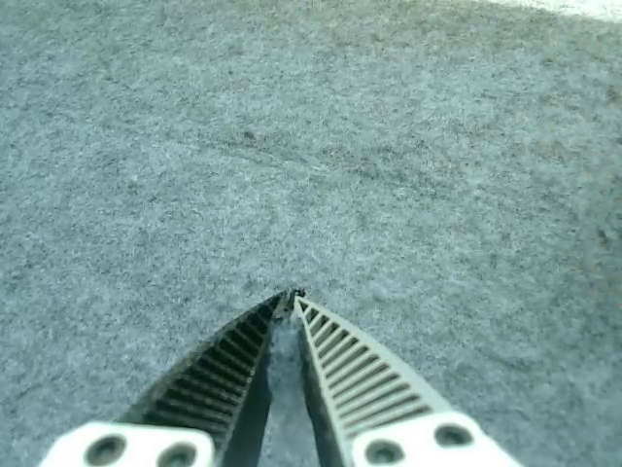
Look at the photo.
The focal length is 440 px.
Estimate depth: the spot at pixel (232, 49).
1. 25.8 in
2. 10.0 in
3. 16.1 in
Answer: 2
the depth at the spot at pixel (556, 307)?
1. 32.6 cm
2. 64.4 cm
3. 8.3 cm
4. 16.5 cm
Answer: 4
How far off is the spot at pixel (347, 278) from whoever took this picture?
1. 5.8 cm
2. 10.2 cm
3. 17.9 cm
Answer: 3
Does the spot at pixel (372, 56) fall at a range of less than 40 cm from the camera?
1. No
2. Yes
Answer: 2
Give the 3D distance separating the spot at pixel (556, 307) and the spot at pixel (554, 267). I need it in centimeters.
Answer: 1.7 cm.
